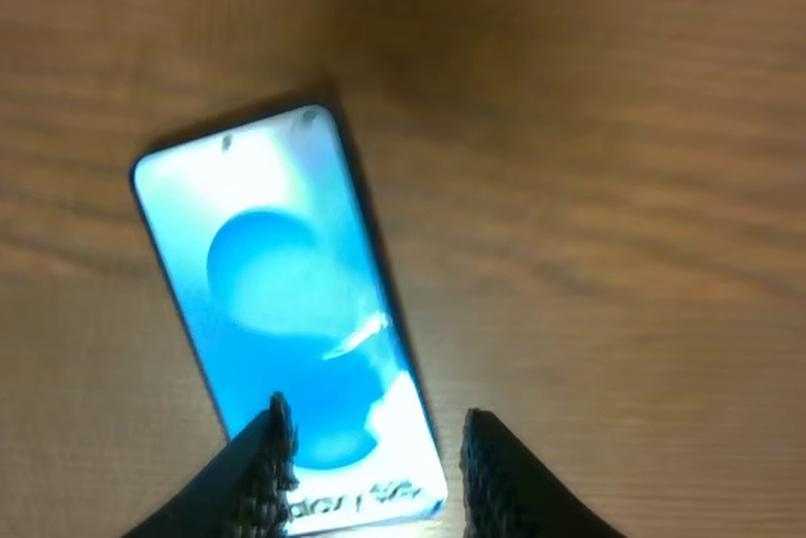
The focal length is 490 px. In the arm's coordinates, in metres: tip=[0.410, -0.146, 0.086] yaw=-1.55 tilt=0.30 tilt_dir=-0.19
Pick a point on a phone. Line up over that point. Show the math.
Phone: at (249, 188)
Where the gripper would land: (362, 323)
Offset right in the image ≈ -0.038 m
Offset up in the image ≈ 0.047 m
Image right, in the arm's axes = (cos(yaw), sin(yaw)) = (cos(-1.55), sin(-1.55)) = (0.021, -1.000)
Image up, in the arm's axes = (-sin(yaw), cos(yaw)) = (1.000, 0.021)
Move = offset right * image right + offset up * image up = -0.038 * (0.021, -1.000) + 0.047 * (1.000, 0.021) = (0.046, 0.039) m
Target = tip + move = (0.410, -0.146) + (0.046, 0.039) = (0.456, -0.107) m
Length of the move = sqrt(0.046^2 + 0.039^2) = 0.060 m
Lined up to begin with (within 0.02 m)? 0.060 >= 0.02, so no
